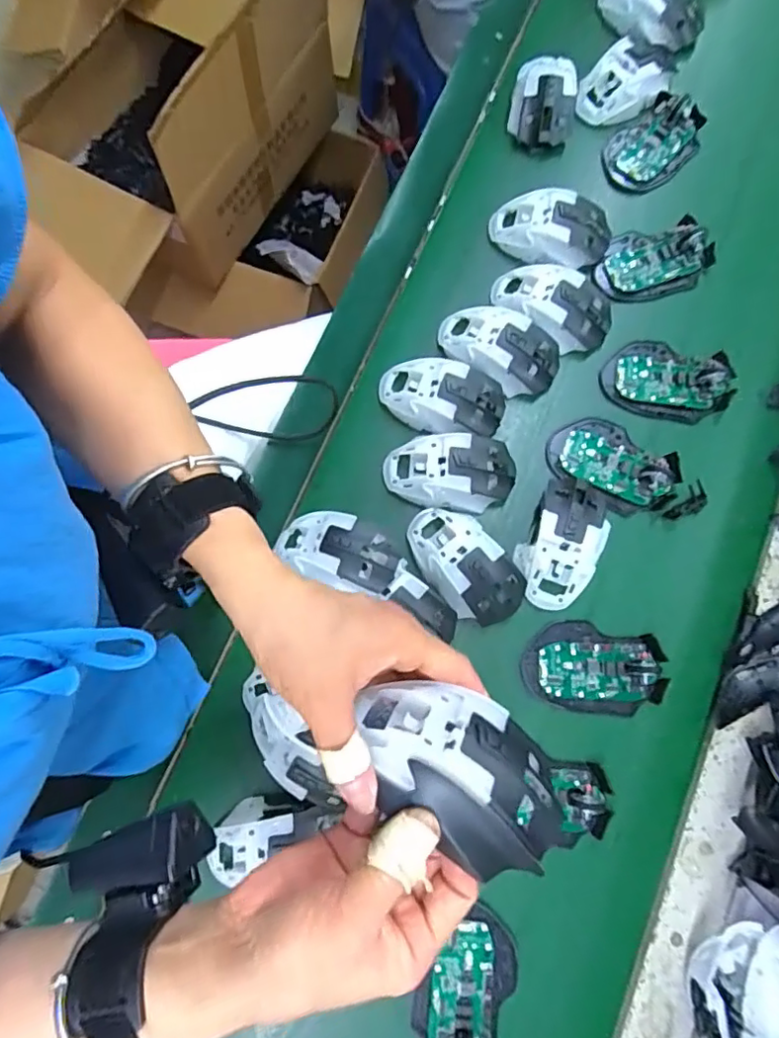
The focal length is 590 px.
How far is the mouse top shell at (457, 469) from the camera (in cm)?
52.5
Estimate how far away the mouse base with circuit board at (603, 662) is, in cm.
49.2
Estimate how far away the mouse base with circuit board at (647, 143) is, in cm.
60.0
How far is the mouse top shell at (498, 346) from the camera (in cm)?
55.1
